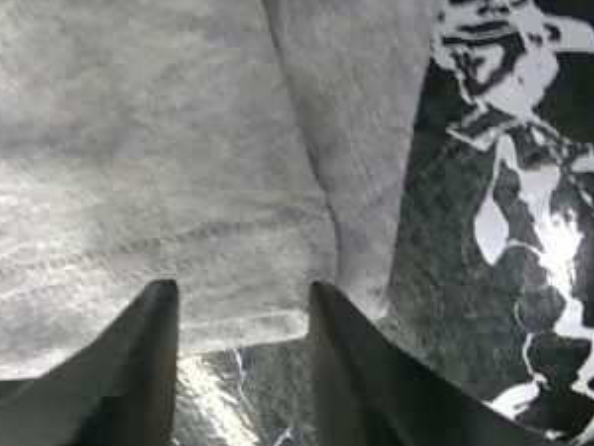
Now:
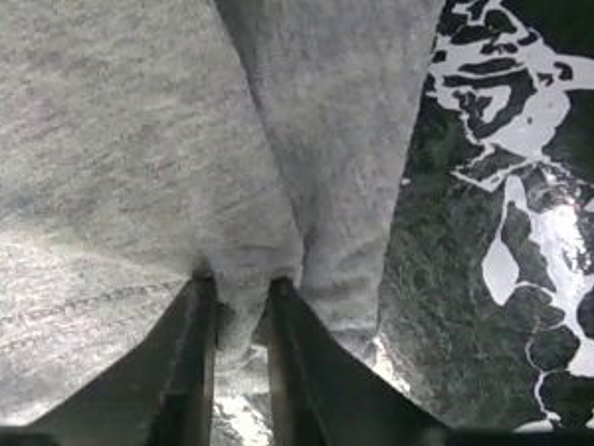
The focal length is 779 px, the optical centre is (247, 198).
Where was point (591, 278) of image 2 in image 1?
[576, 238]
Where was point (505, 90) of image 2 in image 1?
[499, 51]
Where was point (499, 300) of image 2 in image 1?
[490, 259]
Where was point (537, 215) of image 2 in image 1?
[526, 174]
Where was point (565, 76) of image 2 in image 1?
[553, 38]
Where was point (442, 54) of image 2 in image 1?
[441, 15]
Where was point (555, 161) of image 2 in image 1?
[544, 121]
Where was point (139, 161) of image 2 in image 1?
[163, 103]
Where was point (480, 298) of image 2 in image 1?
[471, 257]
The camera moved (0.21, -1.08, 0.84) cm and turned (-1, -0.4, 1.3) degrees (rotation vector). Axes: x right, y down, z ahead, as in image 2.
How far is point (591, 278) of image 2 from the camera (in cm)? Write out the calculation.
Match in image 1: (576, 238)
Lens distortion: small
With the camera's turn undone = (576, 238) rotated by (1, 0.4, -1.3) degrees = (583, 217)
Disparity in y = 217 - 278 = -61 px
Pixels from centre = 217 - 198 = 19 px
Depth = (focal length * move down - pixels from centre * move ahead) / disparity = (779 * (-1.08) - 19 * 0.84) / (-61) = (-841.32 - 15.96) / (-61) = -857.28 / (-61) = 14.1 cm
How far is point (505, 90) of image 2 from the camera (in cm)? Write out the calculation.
Match in image 1: (499, 51)
Lens distortion: small
With the camera's turn undone = (499, 51) rotated by (1, 0.4, -1.3) degrees = (502, 31)
Disparity in y = 31 - 90 = -59 px
Pixels from centre = 31 - 198 = -167 px
Depth = (focal length * move down - pixels from centre * move ahead) / disparity = (779 * (-1.08) - (-167) * 0.84) / (-59) = (-841.32 - (-140.28)) / (-59) = -701.04 / (-59) = 11.9 cm
